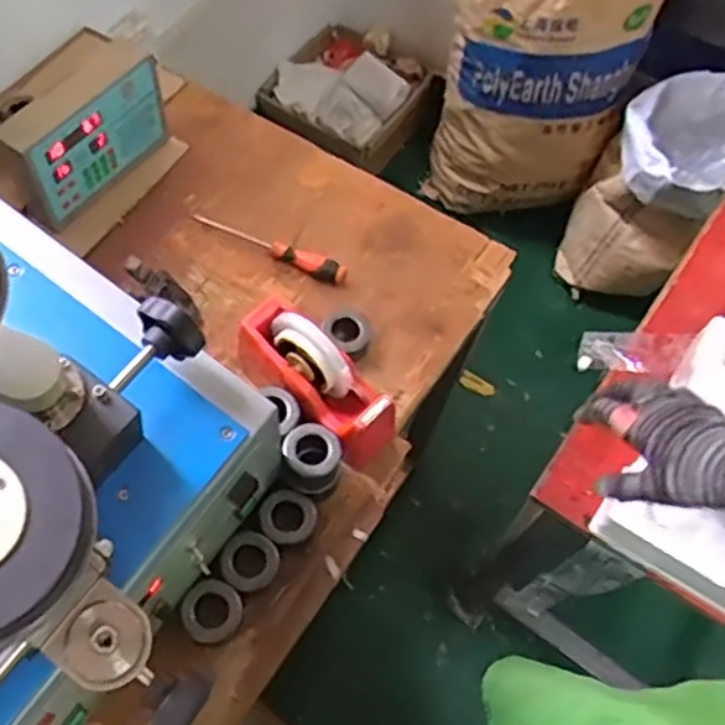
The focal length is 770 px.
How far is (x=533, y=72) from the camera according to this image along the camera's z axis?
1.522 metres

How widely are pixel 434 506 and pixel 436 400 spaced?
208 mm

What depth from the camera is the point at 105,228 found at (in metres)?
1.001

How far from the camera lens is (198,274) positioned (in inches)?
38.48

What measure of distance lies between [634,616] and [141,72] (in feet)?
4.014

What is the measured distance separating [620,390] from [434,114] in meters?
1.295

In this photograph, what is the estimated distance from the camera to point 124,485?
25.27 inches

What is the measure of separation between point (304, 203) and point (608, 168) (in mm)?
958

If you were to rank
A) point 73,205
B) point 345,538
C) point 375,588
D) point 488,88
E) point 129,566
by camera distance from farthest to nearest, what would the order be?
point 488,88, point 375,588, point 73,205, point 345,538, point 129,566

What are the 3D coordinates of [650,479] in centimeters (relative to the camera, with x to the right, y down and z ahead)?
(22.0, 9.1, 63.1)

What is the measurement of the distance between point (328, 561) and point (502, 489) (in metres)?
0.737

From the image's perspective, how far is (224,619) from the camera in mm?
759

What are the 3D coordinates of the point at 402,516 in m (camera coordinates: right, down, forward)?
(0.072, 0.294, 1.484)

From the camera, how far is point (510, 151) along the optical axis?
1647mm

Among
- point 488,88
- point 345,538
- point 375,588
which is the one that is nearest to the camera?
point 345,538

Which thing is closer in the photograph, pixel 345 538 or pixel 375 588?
pixel 345 538

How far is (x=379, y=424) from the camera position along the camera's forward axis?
2.862 ft

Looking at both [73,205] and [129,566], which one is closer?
[129,566]

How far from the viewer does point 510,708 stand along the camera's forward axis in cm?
84.9

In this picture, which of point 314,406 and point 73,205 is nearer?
point 314,406

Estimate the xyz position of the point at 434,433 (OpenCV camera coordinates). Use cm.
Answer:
(13.7, 14.0, 154.1)

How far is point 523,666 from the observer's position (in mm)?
855

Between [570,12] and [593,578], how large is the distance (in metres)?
1.047
